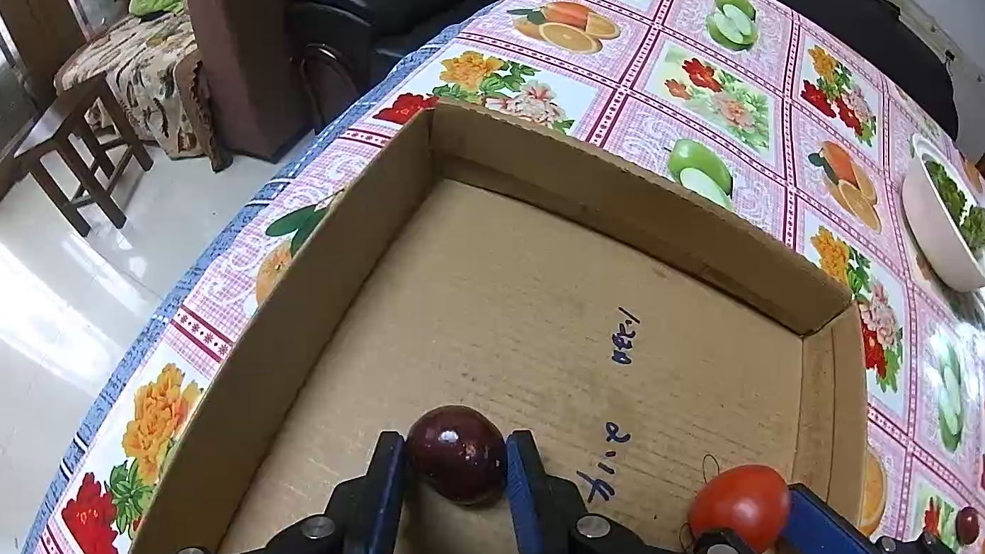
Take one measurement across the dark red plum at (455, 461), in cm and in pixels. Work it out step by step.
True size ~ 2.5 cm
Opposite edges: (434, 490), (488, 419)
Size in pixels = sqrt((488 - 434)**2 + (490 - 419)**2) = 89 px
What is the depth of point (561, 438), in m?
0.136
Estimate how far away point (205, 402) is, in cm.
10.3
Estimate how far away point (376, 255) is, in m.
0.162
